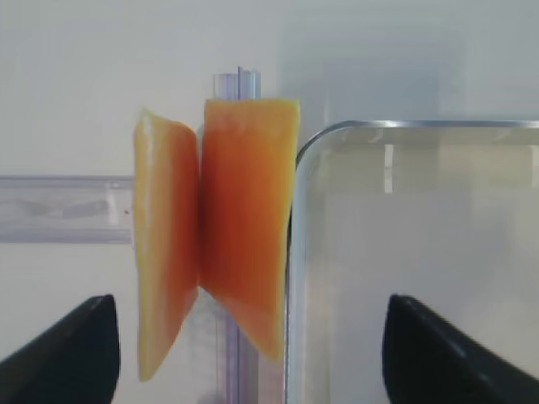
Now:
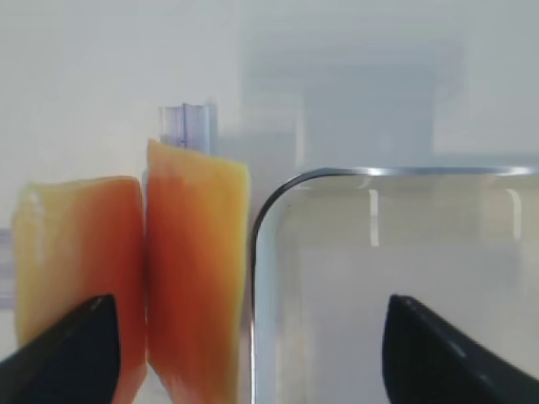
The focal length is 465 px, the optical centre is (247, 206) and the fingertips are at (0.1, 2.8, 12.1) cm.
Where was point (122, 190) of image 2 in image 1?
[189, 138]
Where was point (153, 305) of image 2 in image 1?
[207, 238]
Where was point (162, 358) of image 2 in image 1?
[214, 281]
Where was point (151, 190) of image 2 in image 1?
[208, 141]
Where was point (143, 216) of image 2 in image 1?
[199, 165]
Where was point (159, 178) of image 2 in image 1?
[217, 129]
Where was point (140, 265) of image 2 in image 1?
[197, 203]
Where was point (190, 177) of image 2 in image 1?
[248, 121]
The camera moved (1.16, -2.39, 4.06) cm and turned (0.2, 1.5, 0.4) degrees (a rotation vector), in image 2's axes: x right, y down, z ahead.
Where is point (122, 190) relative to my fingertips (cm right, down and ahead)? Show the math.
Match in image 1: (189, 138)
Lens distortion: small
With the camera's turn undone = (189, 138) rotated by (-0.2, -1.5, -0.4) degrees = (176, 140)
Shift in x = 176 - 122 = 54 px
Pixels from centre = 176 - 247 = -71 px
Depth = (focal length * move right - pixels from centre * move ahead) / shift = (465 * 1.16 - (-71) * 4.06) / 54 = (539.4 - (-288.26)) / 54 = 827.66 / 54 = 15.3 cm
Right of the camera = (x - centre x) * depth / focal length = (122 - 247) * 15.3 / 465 = -4.1 cm
Down from the camera = (y - centre y) * depth / focal length = (190 - 206) * 15.3 / 465 = -0.5 cm
Offset = (right, down, depth) - fingertips = (-4.1, -0.5, 15.3) - (0.1, 2.8, 12.1) = (-4.2, -3.3, 3.2) cm
Would the fingertips close on that exact spot? no
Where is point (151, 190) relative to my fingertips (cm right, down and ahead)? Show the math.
Match in image 1: (208, 141)
Lens distortion: small
With the camera's turn undone = (208, 141) rotated by (-0.2, -1.5, -0.4) degrees = (195, 143)
Shift in y = 143 - 190 = -47 px
Pixels from centre = 143 - 206 = -63 px
Depth = (focal length * move down - pixels from centre * move ahead) / shift = (465 * (-2.39) - (-63) * 4.06) / (-47) = (-1111.35 - (-255.78)) / (-47) = -855.57 / (-47) = 18.2 cm
Right of the camera = (x - centre x) * depth / focal length = (151 - 247) * 18.2 / 465 = -3.8 cm
Down from the camera = (y - centre y) * depth / focal length = (190 - 206) * 18.2 / 465 = -0.6 cm
Offset = (right, down, depth) - fingertips = (-3.8, -0.6, 18.2) - (0.1, 2.8, 12.1) = (-3.9, -3.4, 6.1) cm
Would the fingertips close on that exact spot? no
